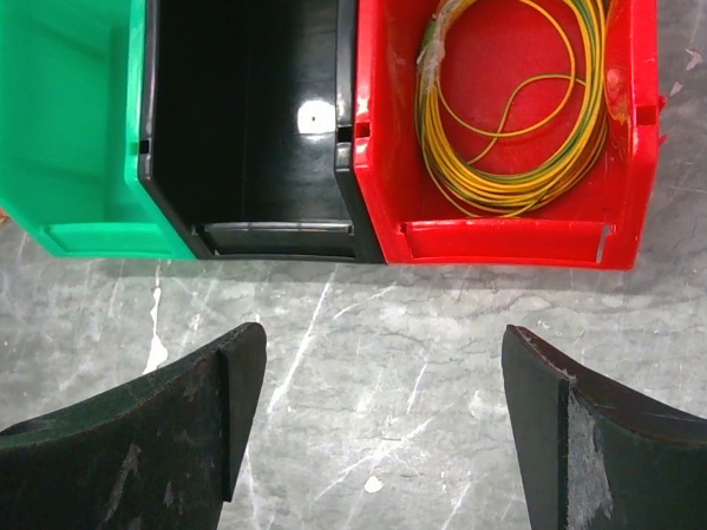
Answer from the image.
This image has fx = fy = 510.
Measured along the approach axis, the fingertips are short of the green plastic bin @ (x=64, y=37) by 251 millimeters.
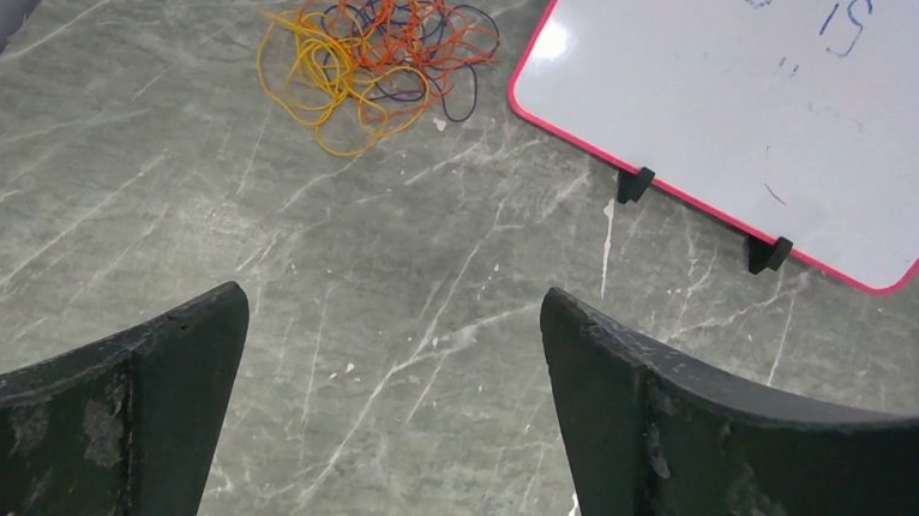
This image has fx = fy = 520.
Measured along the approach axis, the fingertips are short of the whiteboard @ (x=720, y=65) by 314 millimeters.
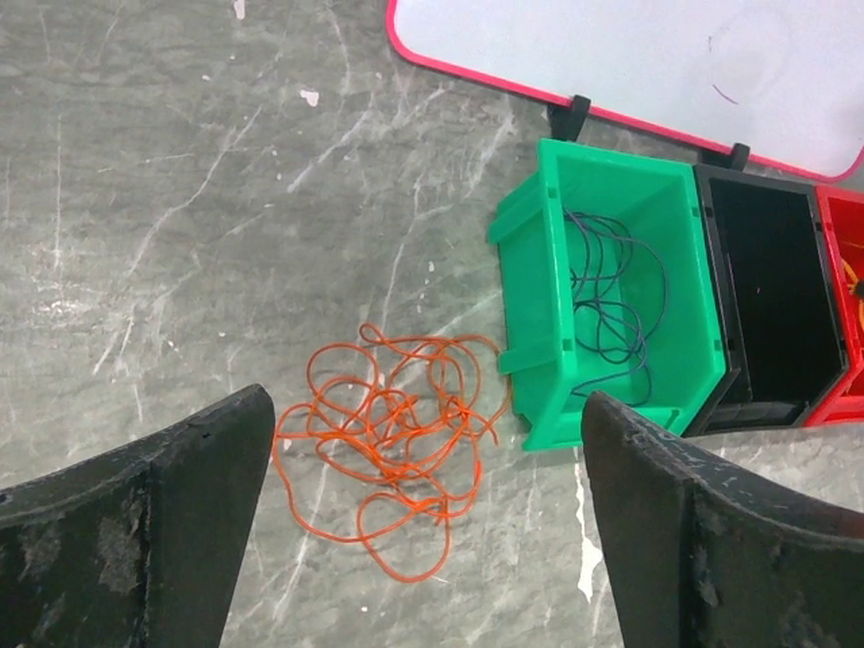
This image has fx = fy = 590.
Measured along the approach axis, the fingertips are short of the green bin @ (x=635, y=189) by 244 millimeters.
